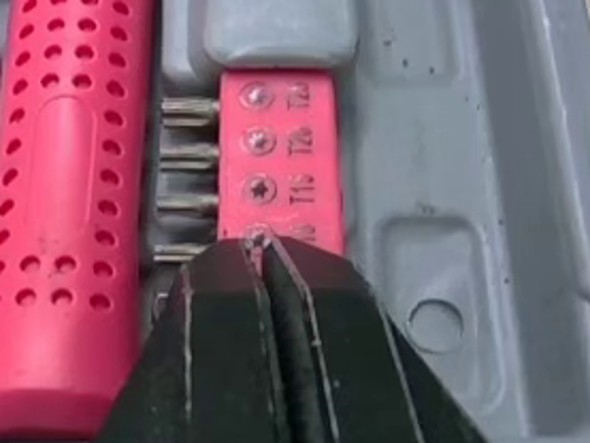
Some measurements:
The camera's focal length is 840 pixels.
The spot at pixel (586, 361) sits 100 millimetres from the camera.
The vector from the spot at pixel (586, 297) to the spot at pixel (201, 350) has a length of 52 millimetres.
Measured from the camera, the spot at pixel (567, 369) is 101 millimetres away.
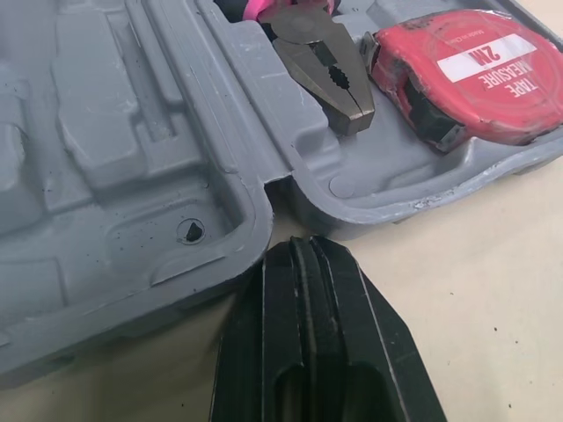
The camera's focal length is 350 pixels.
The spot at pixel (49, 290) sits 82 millimetres from the camera.
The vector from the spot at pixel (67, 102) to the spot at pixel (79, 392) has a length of 73 millimetres.
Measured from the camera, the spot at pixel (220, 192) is 91 millimetres away.
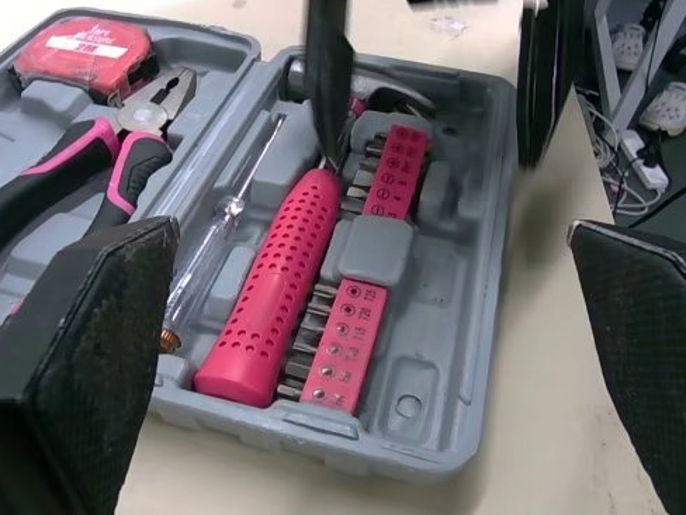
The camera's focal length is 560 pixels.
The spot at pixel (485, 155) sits 235 millimetres from the camera.
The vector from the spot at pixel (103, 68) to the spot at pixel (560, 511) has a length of 262 millimetres.
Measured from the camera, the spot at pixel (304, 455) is 153 millimetres away.
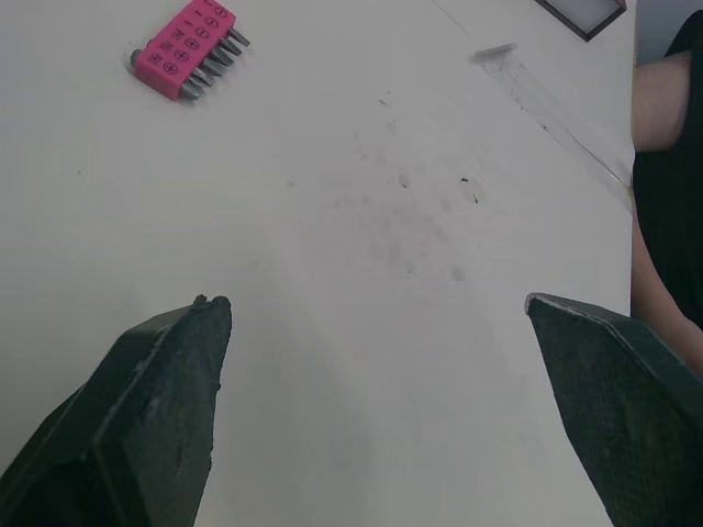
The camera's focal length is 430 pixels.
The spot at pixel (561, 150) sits 299 millimetres from the camera.
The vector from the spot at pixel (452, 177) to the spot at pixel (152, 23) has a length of 151 millimetres.
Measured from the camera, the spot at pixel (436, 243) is 205 millimetres away.
